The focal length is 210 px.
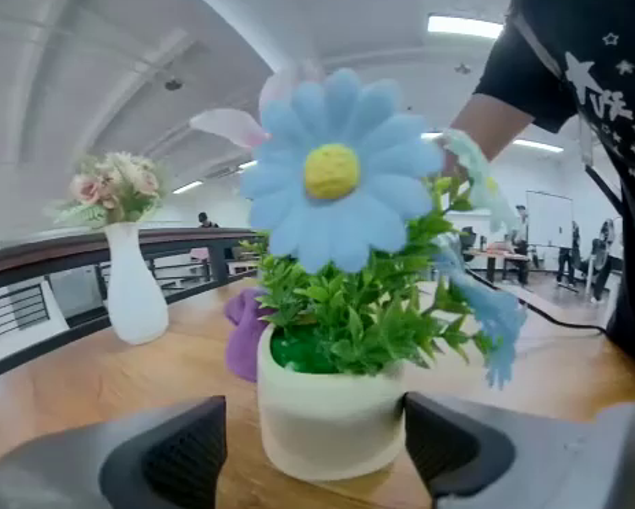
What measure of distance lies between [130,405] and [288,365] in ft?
0.677

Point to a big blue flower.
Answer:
(333,188)

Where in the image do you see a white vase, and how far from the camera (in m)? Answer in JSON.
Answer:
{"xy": [135, 299], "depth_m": 0.260}

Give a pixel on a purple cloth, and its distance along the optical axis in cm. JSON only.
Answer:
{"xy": [243, 338], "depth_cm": 13.9}

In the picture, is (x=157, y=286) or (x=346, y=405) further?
(x=157, y=286)

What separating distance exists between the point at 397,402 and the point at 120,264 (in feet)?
1.298

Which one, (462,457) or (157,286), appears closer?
(462,457)

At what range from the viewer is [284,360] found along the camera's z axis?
0.272ft

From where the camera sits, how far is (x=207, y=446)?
0.160 feet

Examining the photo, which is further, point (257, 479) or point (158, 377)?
point (158, 377)

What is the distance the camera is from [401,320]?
0.073 m

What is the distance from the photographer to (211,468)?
4.7 cm

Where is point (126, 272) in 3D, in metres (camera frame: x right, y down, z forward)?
(-0.303, 0.016, 0.258)

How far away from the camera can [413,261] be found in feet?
0.244

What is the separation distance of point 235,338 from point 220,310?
0.336 meters

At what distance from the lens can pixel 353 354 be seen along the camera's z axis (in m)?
0.071

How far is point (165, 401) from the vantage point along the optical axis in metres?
0.143

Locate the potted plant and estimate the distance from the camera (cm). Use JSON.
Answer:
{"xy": [331, 408], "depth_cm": 6.7}

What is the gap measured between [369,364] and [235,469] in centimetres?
12.1

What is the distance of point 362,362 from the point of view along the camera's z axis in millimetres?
70

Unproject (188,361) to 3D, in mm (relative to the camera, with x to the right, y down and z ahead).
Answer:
(-171, 135, 219)
